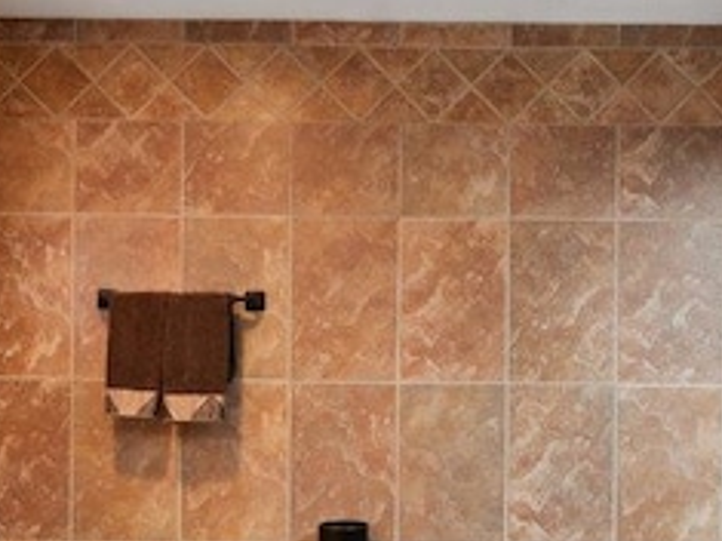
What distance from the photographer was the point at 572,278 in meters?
2.87

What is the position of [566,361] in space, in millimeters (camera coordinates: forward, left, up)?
(2844, -623, -273)

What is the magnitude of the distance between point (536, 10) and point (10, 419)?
200cm

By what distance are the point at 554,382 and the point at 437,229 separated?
0.58 m

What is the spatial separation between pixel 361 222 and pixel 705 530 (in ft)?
4.59

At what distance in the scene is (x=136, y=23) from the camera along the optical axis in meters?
3.22

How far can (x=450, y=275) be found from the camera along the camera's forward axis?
9.64 ft

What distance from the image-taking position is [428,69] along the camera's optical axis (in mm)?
3033

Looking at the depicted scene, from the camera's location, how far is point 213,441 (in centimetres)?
301

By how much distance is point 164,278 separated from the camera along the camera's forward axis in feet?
10.2

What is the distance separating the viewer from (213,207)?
10.2 feet

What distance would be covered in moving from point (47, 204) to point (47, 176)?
84 millimetres

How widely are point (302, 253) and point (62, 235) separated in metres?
0.73

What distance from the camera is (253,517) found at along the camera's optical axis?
9.72ft

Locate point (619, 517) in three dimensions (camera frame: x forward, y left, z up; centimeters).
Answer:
(277, -78, -75)

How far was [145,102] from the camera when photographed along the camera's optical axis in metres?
3.19

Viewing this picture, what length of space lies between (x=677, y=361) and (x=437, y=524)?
2.89 feet

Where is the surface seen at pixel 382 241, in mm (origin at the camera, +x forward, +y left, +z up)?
(2991, -79, 80)
